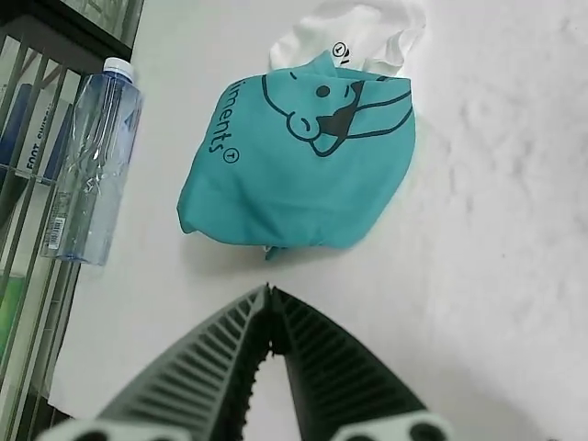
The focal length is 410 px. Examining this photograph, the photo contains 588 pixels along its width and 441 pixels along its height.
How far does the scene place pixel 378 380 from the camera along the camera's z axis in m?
0.088

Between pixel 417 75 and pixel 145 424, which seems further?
pixel 417 75

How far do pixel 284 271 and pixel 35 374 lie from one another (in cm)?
38.3

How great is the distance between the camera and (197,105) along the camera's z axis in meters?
0.442

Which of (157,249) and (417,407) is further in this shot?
(157,249)

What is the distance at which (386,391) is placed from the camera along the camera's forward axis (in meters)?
0.085

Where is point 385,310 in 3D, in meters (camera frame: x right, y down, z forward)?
(0.061, 0.061, 0.280)

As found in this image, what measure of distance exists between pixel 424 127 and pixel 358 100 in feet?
0.168

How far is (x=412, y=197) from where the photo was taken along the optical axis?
0.290m

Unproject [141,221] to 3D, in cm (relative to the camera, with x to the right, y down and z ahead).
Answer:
(-16.5, 0.1, 44.6)

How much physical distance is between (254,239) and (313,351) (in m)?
0.213

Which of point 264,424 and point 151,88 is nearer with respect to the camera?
point 264,424

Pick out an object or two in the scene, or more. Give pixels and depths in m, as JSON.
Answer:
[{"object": "teal shirt", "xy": [303, 175], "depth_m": 0.295}]

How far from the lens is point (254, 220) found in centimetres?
30.4

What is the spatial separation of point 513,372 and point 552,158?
0.419 ft

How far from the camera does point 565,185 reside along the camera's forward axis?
0.795 ft

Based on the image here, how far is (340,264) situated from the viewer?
1.008 ft

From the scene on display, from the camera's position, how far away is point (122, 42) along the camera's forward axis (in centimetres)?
54.6
